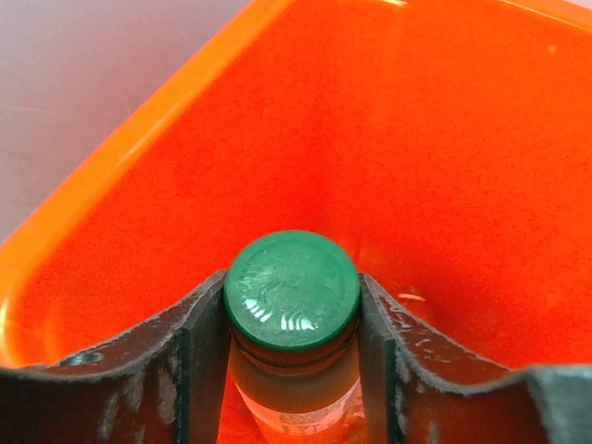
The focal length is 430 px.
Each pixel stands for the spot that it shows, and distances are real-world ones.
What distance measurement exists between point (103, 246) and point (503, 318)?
35.9 cm

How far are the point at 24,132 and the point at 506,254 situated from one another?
36.5cm

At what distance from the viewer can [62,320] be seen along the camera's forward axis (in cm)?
16.8

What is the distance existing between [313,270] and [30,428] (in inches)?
3.30

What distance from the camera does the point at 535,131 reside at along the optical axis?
0.889 feet

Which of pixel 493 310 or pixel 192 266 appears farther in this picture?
pixel 493 310

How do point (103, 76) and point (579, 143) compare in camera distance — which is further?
point (103, 76)

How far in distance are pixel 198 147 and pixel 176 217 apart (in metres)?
0.037

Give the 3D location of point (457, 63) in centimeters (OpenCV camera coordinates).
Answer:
(10.2, -10.0, 26.8)

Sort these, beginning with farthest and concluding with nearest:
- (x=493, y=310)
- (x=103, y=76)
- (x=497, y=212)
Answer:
1. (x=493, y=310)
2. (x=497, y=212)
3. (x=103, y=76)

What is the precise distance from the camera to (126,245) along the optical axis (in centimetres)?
19.7

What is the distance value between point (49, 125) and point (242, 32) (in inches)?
5.61

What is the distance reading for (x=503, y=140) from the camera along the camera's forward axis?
0.288 meters

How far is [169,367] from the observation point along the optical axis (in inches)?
3.52

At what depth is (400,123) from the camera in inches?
12.73

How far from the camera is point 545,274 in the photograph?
342 mm

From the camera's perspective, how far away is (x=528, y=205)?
1.034ft

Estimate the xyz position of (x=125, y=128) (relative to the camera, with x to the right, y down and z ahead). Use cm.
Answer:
(-7.3, -4.0, 18.8)

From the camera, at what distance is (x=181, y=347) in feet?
0.316

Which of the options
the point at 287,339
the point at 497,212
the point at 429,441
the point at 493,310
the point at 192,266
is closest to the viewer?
the point at 429,441

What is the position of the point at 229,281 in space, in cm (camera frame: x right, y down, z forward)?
(-1.9, 1.7, 12.6)

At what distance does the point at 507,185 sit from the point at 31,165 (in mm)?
326

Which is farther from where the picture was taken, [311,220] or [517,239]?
[311,220]
